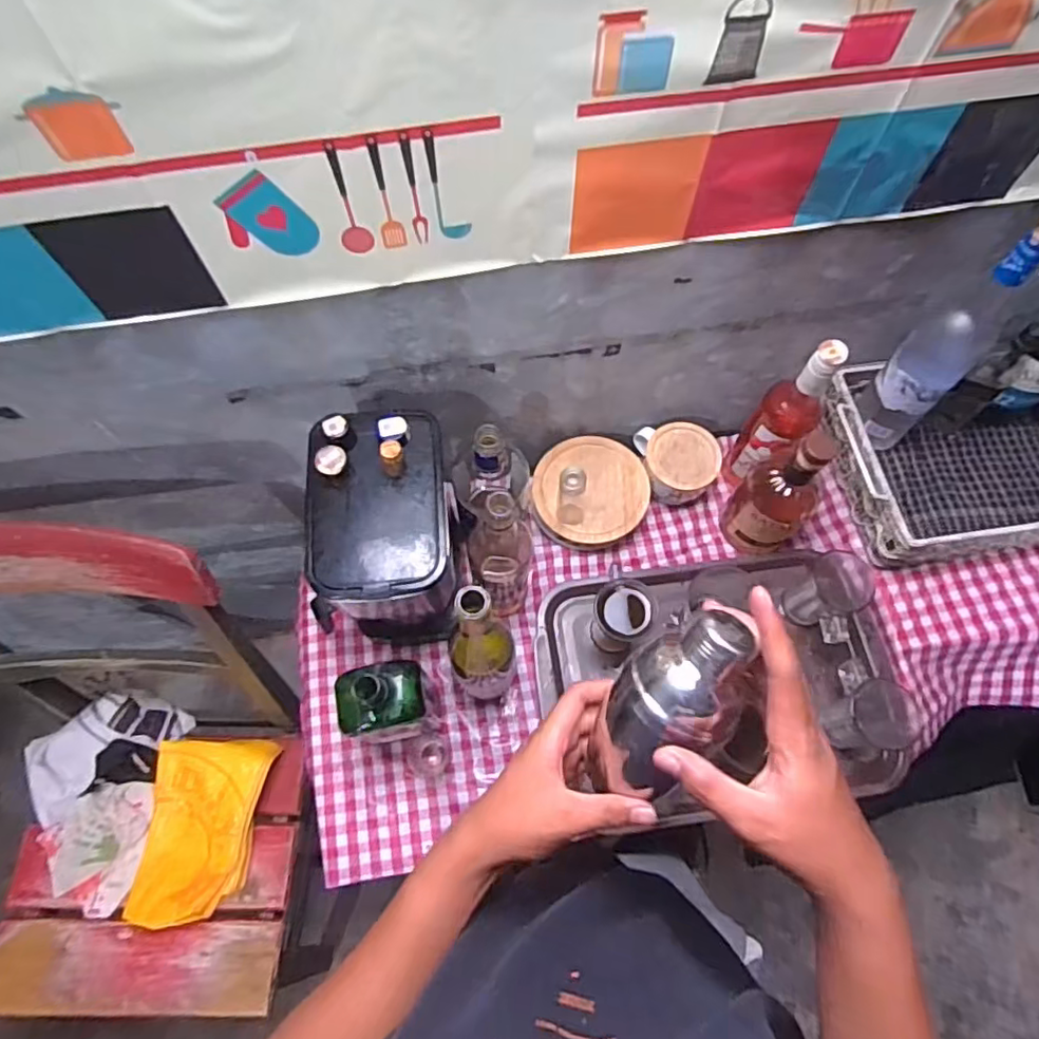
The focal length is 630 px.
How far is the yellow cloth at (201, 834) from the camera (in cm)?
92.3
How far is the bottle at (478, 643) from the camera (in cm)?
64.5
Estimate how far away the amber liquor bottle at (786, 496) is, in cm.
76.2
